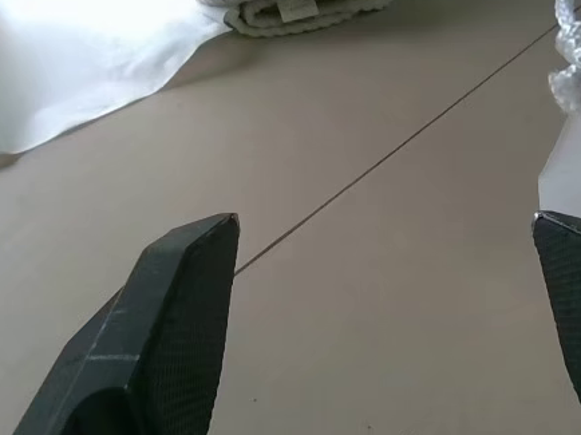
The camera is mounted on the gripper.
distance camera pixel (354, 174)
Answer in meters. About 0.202 meters.
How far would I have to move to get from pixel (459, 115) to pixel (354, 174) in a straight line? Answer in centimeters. About 6.5 centimeters.
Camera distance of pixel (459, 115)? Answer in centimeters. About 22.9 centimeters.
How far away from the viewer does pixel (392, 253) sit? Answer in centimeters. About 16.7 centimeters.
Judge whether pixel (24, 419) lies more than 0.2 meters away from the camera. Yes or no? No.
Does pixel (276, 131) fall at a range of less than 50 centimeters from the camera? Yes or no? Yes.
